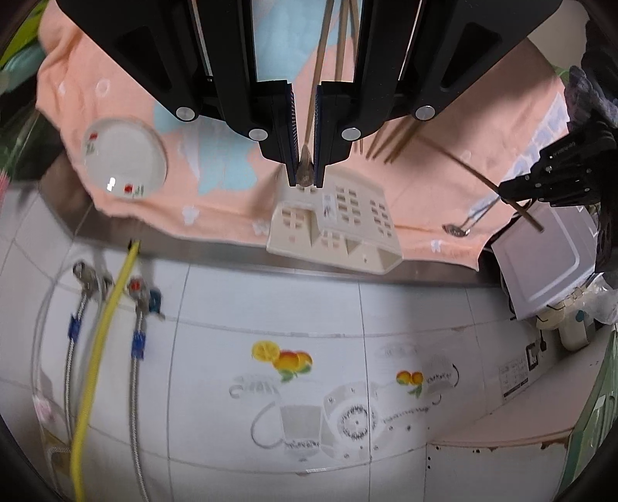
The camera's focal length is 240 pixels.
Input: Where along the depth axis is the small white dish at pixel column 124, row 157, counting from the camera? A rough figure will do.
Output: I'd say 31 centimetres.
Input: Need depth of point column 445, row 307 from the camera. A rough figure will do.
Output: 48 centimetres, roughly.
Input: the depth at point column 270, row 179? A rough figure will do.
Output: 40 centimetres or so.
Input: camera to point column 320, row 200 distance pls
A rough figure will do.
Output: Looks like 31 centimetres.
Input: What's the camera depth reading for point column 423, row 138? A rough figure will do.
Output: It's 32 centimetres away.
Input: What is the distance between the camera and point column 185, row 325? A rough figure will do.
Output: About 34 centimetres from the camera.
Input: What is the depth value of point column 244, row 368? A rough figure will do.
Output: It's about 32 centimetres away.
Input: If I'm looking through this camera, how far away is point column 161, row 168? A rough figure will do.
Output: It's roughly 33 centimetres from the lens.
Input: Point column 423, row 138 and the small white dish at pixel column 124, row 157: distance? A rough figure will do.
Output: Best guess: 51 centimetres.
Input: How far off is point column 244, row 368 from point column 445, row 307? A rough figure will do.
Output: About 46 centimetres apart.
